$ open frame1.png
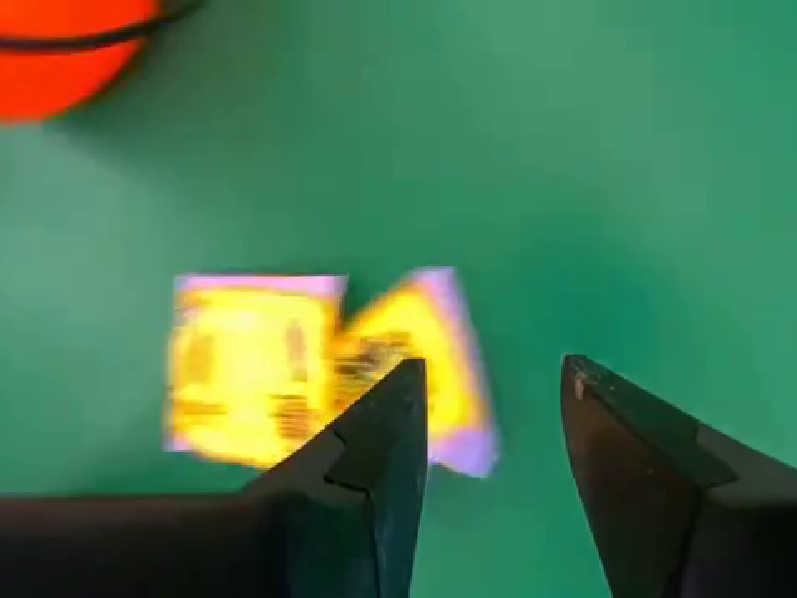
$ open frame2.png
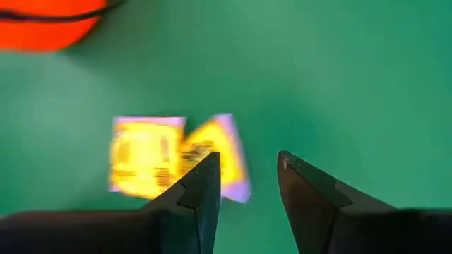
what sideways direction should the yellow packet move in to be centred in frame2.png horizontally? right
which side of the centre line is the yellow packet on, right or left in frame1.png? left
